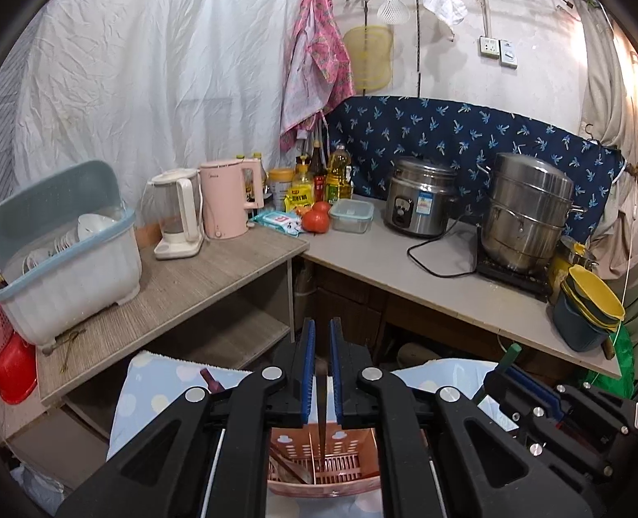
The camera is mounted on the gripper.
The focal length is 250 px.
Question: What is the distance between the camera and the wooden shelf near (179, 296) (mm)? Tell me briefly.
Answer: Approximately 482 millimetres.

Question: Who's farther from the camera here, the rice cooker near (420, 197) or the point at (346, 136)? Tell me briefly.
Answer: Probably the point at (346, 136).

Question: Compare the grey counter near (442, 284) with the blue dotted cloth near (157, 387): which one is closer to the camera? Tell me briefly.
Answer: Closer: the blue dotted cloth

